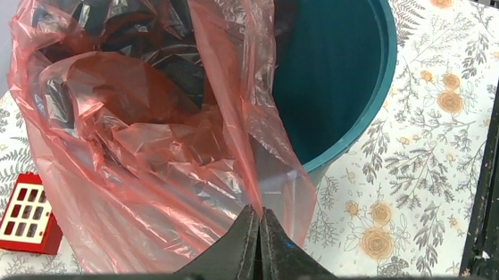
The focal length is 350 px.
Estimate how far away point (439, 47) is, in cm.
58.0
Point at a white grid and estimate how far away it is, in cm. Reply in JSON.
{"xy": [29, 211], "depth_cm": 43.0}
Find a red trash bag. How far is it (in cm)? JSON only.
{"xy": [153, 149], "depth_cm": 18.1}
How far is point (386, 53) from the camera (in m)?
0.231
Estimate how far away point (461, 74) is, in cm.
55.9
